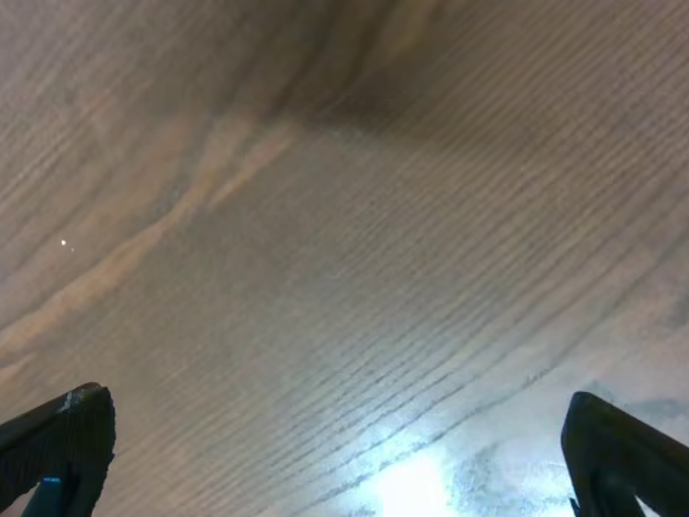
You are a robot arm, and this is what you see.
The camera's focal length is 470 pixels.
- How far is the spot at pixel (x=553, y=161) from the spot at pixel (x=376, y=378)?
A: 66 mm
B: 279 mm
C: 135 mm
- C
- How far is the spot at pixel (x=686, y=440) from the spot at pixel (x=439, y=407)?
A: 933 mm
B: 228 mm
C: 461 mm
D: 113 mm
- D
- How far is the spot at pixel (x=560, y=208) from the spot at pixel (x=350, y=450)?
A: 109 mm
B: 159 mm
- B
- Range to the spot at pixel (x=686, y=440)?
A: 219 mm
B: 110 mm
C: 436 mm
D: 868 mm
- A
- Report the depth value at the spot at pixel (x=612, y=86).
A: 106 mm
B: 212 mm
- B
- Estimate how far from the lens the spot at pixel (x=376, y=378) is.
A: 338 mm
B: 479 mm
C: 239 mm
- C
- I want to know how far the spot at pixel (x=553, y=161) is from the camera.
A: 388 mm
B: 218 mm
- B
